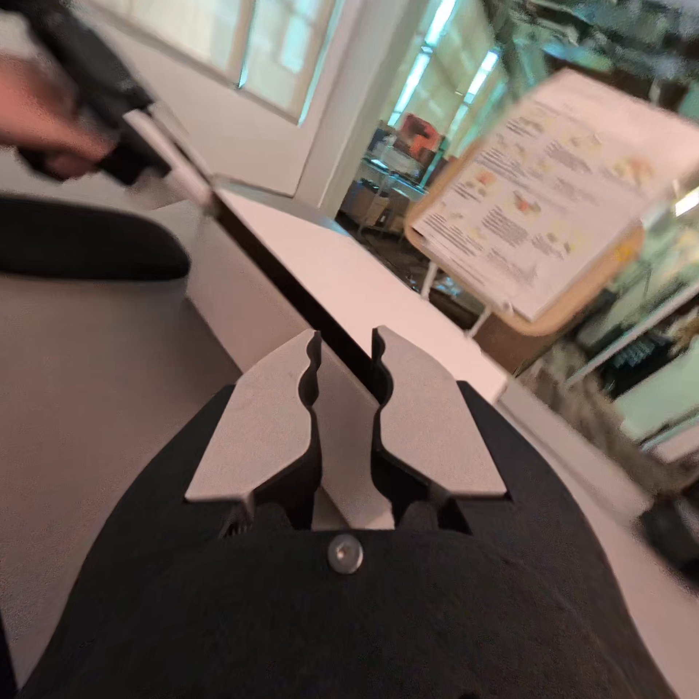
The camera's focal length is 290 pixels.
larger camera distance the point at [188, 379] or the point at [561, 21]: The point at [561, 21]
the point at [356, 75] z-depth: 2.86 meters
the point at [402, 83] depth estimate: 3.45 meters
